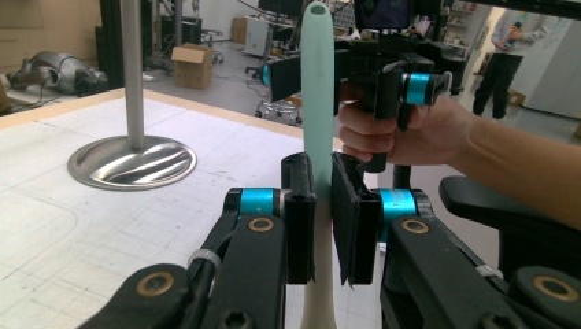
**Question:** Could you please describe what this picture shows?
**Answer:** A black gripper holds a pale green, utensil-like object upright over a white tabletop, while a person's hand grips a black device behind it in a cluttered workshop or lab.

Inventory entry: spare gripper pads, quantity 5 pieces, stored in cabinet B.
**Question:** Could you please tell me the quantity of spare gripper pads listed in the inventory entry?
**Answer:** The entry lists 5 pieces.

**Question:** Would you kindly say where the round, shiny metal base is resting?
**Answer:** On the white tabletop.

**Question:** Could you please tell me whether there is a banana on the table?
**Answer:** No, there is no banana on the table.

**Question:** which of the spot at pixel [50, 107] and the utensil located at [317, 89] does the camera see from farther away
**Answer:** the spot at pixel [50, 107]

